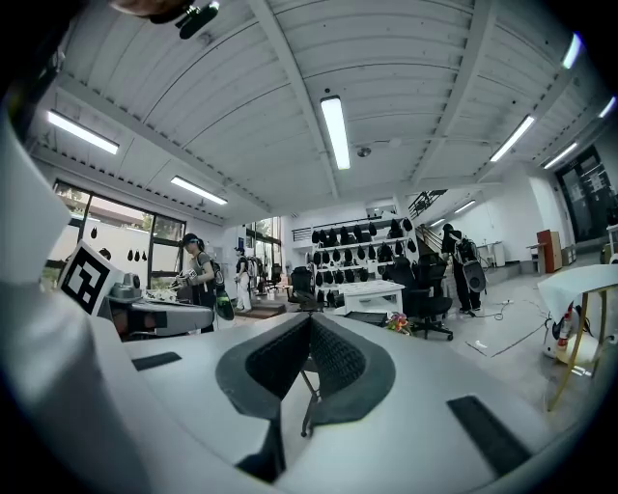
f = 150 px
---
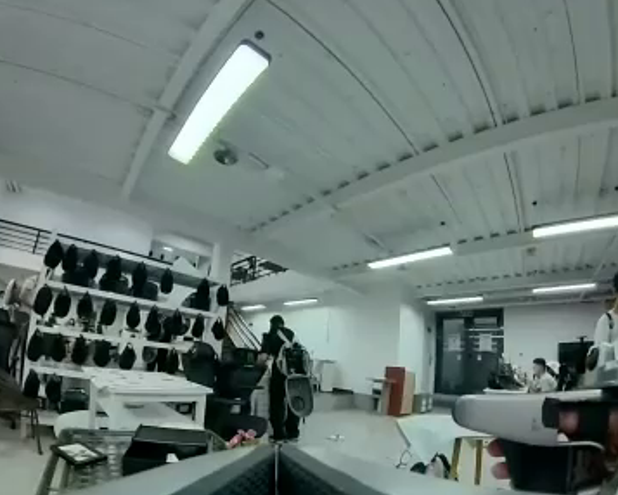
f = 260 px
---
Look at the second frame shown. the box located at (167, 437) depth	0.6 meters
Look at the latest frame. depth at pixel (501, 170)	2.4 meters
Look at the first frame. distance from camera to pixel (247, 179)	2.8 meters
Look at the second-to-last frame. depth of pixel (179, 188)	2.6 meters
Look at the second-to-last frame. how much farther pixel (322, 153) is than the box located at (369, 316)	1.2 meters
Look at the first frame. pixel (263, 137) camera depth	1.8 meters
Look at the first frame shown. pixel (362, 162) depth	2.5 meters
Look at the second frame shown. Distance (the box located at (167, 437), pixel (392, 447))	3.1 meters
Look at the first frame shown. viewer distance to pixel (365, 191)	3.4 meters
